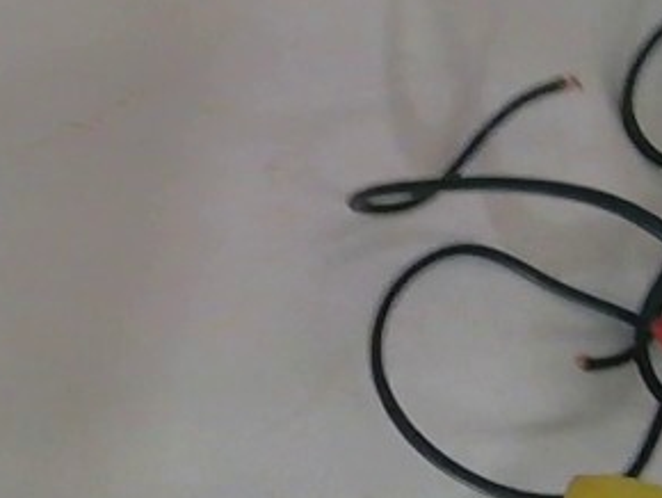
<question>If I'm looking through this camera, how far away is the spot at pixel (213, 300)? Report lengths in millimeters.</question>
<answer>About 220 mm</answer>
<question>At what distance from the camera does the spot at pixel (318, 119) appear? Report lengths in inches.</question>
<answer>About 9.1 in</answer>
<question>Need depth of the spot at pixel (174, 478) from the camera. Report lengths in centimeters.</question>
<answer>About 21.3 cm</answer>
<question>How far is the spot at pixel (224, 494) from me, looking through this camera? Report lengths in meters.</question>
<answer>About 0.213 m</answer>
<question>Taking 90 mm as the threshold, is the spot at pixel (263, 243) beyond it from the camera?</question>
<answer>Yes</answer>
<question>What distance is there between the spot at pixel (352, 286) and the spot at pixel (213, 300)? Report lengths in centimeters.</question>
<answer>About 3.4 cm</answer>
